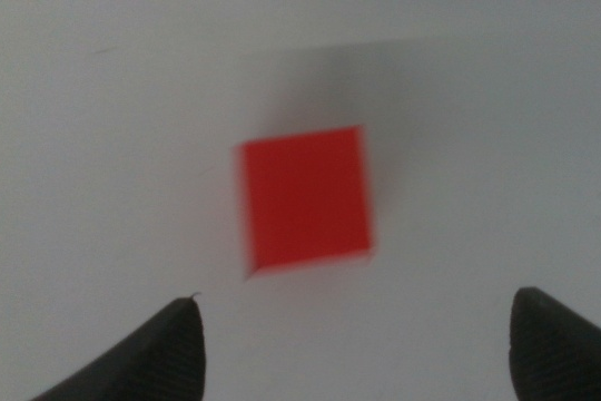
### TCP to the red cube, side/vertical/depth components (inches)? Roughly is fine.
Left: 1 in, up: 0 in, forward: 4 in

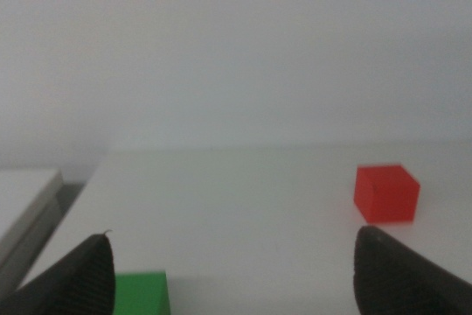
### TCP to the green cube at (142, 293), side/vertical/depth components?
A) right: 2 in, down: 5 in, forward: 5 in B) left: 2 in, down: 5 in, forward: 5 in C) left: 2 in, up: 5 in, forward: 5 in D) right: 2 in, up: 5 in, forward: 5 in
B

